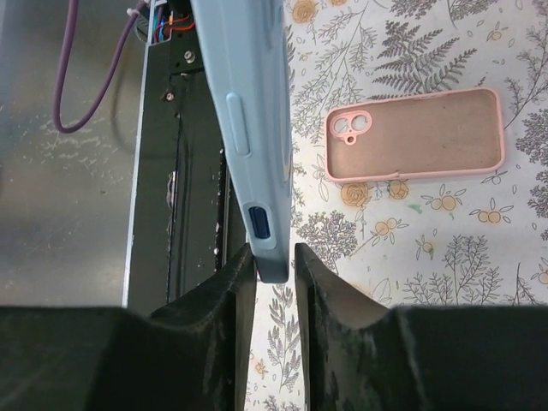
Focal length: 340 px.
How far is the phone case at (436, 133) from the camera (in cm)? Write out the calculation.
Actual size ≈ 15.4 cm
Opposite edges: (324, 144), (502, 128)
Size in pixels = √((502 - 324)² + (144 - 128)²) = 179 px
Depth = focal length × actual size / size in pixels = 340 × 15.4 / 179 = 29.3 cm
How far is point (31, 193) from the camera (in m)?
0.495
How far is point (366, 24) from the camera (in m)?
0.342
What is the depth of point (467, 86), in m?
0.300
